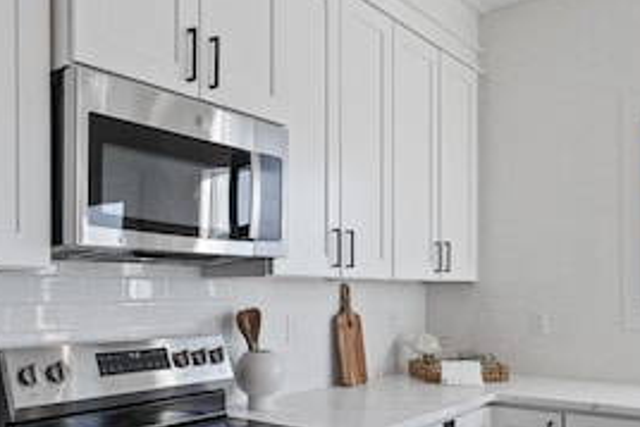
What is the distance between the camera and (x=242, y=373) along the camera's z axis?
2.30 meters

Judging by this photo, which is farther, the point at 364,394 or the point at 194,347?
the point at 364,394

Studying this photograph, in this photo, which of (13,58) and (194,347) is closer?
(13,58)

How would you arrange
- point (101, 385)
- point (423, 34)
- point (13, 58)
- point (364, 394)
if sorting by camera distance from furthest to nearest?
point (423, 34) > point (364, 394) > point (101, 385) > point (13, 58)

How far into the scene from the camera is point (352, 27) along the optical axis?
273cm

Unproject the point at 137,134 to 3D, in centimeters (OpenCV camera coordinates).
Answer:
(-45, -19, 171)

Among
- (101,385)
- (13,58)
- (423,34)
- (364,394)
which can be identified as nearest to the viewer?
(13,58)

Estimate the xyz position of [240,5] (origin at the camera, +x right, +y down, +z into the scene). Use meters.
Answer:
(-0.23, -0.59, 2.05)

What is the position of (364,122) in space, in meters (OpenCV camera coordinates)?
(0.17, -0.34, 2.76)

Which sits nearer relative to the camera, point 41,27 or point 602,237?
point 41,27

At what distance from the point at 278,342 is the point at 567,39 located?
2028mm

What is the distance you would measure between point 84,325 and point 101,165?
1.85ft

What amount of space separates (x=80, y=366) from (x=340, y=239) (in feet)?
3.57

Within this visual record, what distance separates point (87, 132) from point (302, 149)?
95 cm

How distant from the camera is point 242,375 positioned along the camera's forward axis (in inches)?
90.6

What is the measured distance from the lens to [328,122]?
2554 mm

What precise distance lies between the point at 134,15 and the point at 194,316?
1005 millimetres

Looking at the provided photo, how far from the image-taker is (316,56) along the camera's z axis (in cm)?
252

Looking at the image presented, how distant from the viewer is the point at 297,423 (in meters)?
2.13

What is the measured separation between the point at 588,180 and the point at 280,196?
1.80 metres

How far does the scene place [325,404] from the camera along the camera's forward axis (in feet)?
8.09

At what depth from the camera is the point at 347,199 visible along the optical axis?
8.61ft

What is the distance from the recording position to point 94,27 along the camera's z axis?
164 centimetres
